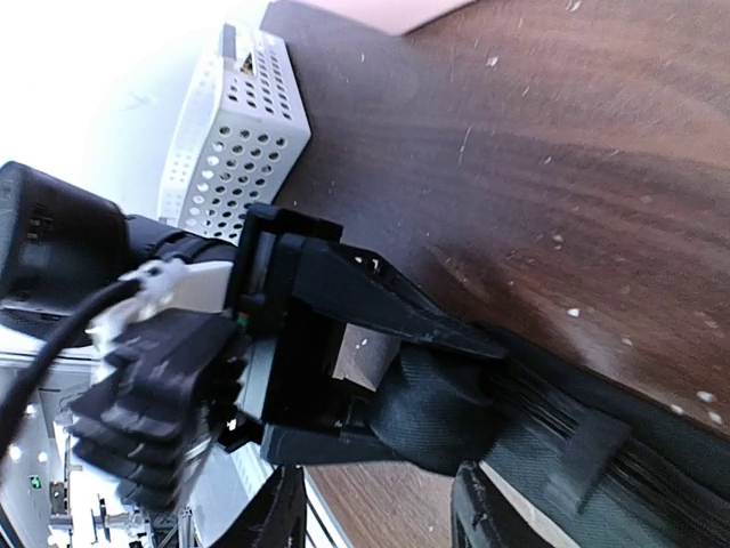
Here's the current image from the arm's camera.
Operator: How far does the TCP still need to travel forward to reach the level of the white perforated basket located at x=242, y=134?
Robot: The forward offset of the white perforated basket from the gripper's fingertips along the approach axis is 22.2 centimeters.
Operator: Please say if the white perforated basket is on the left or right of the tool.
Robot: Measured against the claw, the white perforated basket lies left.
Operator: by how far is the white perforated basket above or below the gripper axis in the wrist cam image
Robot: From the hand camera's perspective, the white perforated basket is offset from the gripper centerline by 7.4 centimeters up.
